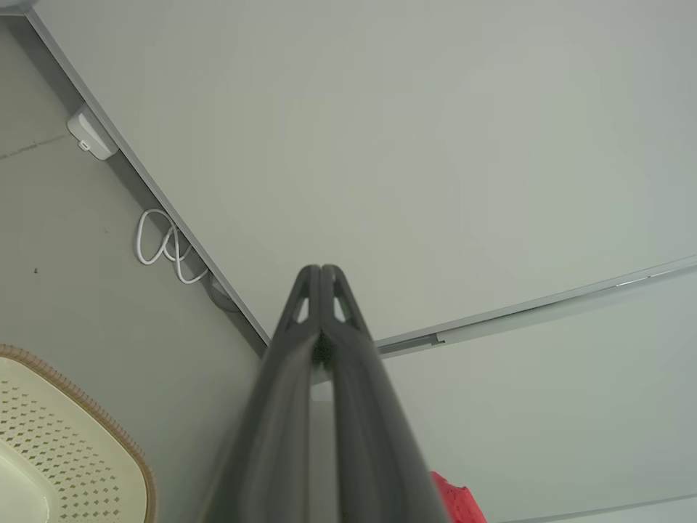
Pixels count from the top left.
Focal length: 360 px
- depth of the point at (45, 503) (m): 0.417
- lens-to-point at (186, 27) distance (m): 0.554
- the point at (579, 322) range from camera (m): 0.892
